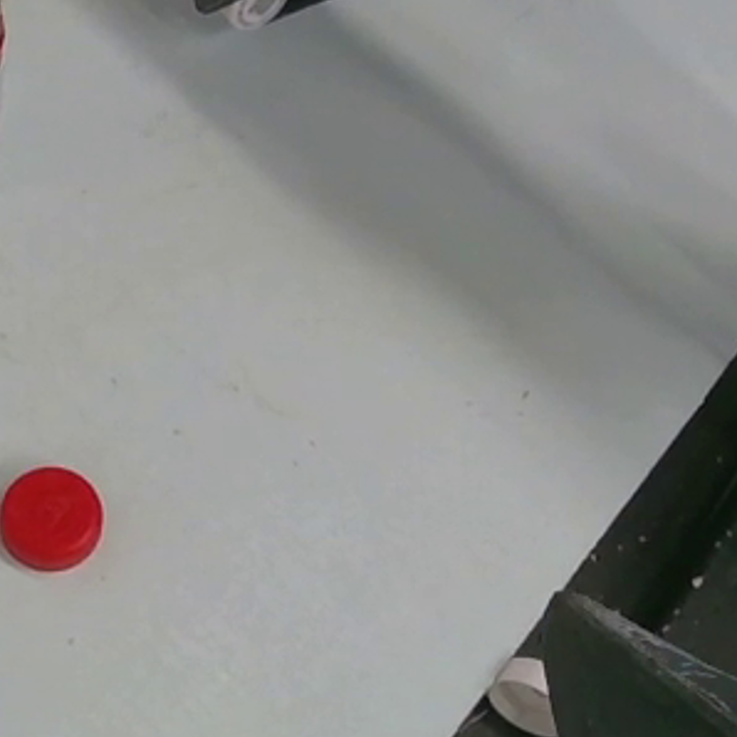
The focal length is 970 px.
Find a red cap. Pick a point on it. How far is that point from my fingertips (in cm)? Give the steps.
Where the fingertips would meet: at (258, 622), depth: about 14.9 cm
Red cap: at (50, 513), depth: about 29.9 cm
Ahead = object depth - fingertip depth = 29.9 - 14.9 = 15.0 cm
Right of the fingertips: about -6.6 cm
Down from the fingertips: about -1.6 cm
Total distance = sqrt(ahead^2 + right^2 + down^2) = sqrt(15.0^2 + (-6.6)^2 + (-1.6)^2) = 16.5 cm
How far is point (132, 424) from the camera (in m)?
0.327
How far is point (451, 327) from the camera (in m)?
0.374
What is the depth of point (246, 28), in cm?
40.9
